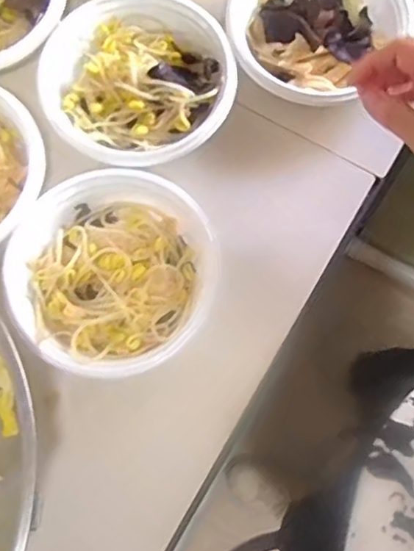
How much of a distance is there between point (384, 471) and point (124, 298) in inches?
9.30

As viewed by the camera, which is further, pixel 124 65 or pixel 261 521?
pixel 261 521

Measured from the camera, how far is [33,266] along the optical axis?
454 millimetres

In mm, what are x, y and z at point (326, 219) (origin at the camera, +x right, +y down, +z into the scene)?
(107, -50, 504)

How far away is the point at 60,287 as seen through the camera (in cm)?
44.4

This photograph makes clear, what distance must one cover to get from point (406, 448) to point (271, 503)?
35.57 inches

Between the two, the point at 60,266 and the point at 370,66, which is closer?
the point at 370,66

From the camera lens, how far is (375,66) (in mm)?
366

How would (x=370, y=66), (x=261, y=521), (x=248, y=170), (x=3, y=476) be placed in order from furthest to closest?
(x=261, y=521)
(x=248, y=170)
(x=3, y=476)
(x=370, y=66)

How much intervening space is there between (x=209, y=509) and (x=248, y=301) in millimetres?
778

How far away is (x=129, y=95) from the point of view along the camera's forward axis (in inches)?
18.70

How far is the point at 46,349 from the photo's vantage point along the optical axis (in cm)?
41.8

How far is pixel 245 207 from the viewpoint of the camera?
52.0 cm

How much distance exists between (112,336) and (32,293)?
2.67 inches

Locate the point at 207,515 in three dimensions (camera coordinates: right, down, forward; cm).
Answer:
(0.3, 47.9, 114.8)

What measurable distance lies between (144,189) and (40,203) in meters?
0.079

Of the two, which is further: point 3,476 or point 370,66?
point 3,476

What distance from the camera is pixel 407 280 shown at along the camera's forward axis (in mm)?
1215

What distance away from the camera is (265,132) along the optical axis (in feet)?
1.678

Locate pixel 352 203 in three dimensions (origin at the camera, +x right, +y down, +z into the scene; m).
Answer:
(0.128, -0.063, 0.495)

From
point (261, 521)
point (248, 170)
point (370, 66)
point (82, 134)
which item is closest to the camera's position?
point (370, 66)

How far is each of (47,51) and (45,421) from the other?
301mm

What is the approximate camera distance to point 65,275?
1.452 ft
